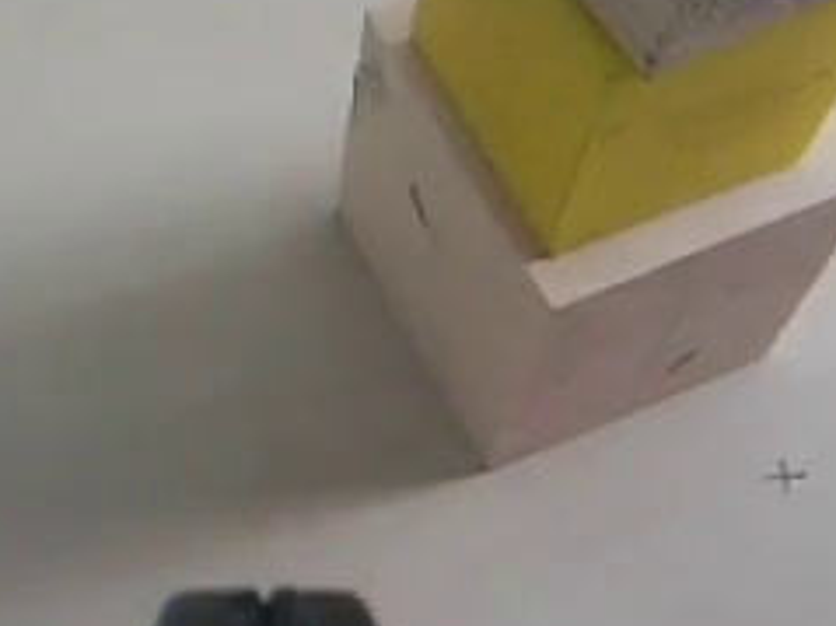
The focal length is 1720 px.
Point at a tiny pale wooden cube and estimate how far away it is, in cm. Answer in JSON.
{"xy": [543, 347], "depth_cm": 34.4}
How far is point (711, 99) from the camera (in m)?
0.307
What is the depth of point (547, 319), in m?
0.333
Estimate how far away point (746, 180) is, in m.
0.344
